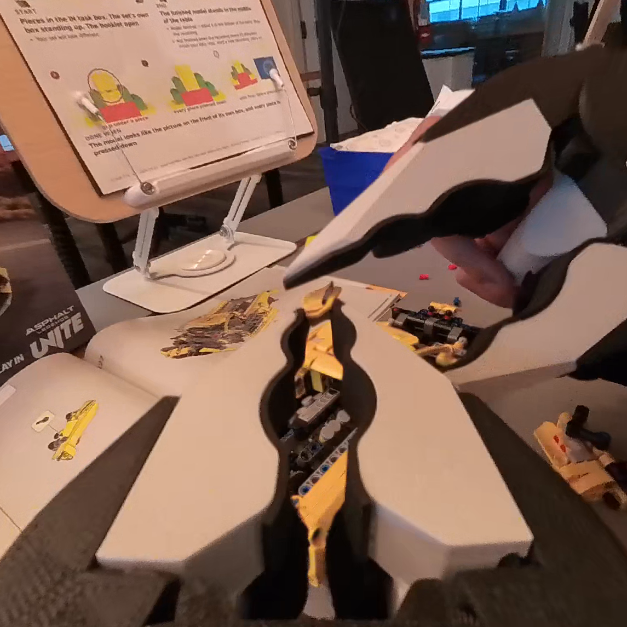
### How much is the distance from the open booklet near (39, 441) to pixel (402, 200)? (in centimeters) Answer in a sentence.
The actual distance between the open booklet near (39, 441) and pixel (402, 200) is close to 29.3 centimeters.

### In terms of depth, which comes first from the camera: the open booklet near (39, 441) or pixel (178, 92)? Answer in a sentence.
Of the open booklet near (39, 441) and pixel (178, 92), the shallower in depth is the open booklet near (39, 441).

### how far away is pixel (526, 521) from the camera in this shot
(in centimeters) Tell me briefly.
In camera coordinates, pixel (526, 521) has a depth of 6.6 centimeters.

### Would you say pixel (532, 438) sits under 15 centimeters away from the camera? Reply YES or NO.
NO.

